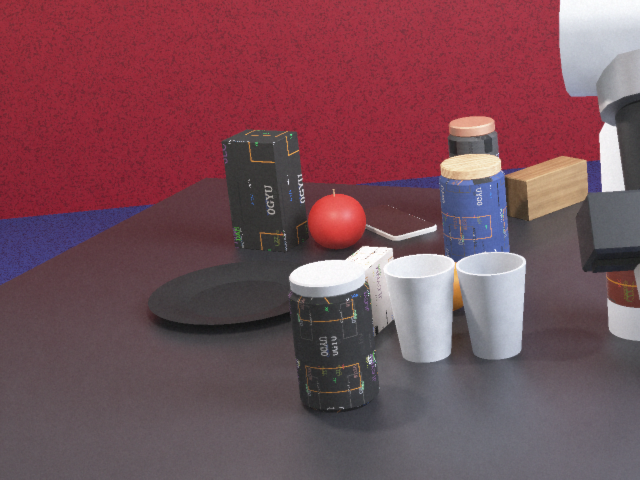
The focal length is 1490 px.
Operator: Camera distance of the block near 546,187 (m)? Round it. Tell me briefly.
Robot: The camera is separated from the block near 546,187 by 2.2 m.
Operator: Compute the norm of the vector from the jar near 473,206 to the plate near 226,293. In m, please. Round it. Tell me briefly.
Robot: The jar near 473,206 and the plate near 226,293 sit about 0.3 m from each other.
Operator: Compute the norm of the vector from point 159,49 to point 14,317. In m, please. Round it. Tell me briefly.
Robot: The real-world distance between point 159,49 and point 14,317 is approximately 3.2 m.
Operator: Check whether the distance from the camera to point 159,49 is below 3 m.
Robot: No
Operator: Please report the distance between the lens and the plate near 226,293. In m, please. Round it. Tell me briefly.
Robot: The plate near 226,293 sits 2.0 m from the camera.
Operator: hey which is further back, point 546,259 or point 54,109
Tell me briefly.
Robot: Between point 54,109 and point 546,259, the one that lies farther from the camera is point 54,109.
